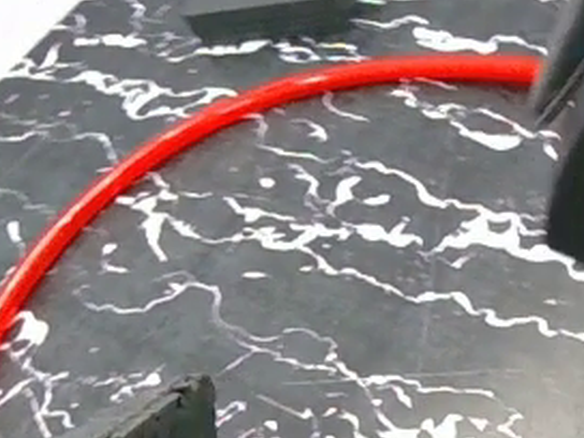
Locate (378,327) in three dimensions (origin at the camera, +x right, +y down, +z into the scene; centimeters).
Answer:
(3.9, 4.8, 40.9)

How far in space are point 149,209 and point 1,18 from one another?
0.222 meters

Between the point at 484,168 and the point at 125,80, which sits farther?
the point at 125,80

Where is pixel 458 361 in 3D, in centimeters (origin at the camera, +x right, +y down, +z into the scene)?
(6.9, 5.9, 38.0)

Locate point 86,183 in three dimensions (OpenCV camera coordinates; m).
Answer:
(-0.111, -0.019, 0.562)

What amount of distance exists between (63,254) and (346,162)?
16.2cm

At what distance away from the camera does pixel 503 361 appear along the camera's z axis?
0.370 metres

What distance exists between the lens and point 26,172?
593 mm

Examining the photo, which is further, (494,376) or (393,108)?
(393,108)

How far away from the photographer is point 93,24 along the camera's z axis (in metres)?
0.672

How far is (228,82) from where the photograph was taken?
1.866 ft

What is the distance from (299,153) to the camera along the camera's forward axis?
50.3cm

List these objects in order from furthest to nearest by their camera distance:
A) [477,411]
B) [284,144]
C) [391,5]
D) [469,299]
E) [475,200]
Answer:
[391,5] > [284,144] > [475,200] > [469,299] > [477,411]

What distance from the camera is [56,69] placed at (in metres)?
0.653

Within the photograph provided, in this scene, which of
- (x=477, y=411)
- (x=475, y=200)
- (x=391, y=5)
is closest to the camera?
(x=477, y=411)

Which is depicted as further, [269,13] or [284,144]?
[269,13]

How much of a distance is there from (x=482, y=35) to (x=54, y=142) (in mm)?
264

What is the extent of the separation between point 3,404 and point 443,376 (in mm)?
222

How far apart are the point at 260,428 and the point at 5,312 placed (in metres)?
0.174

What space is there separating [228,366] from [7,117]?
28.5 centimetres

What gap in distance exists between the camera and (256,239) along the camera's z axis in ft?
1.561

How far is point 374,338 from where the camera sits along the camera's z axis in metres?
0.407

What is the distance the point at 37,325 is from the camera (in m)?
0.503
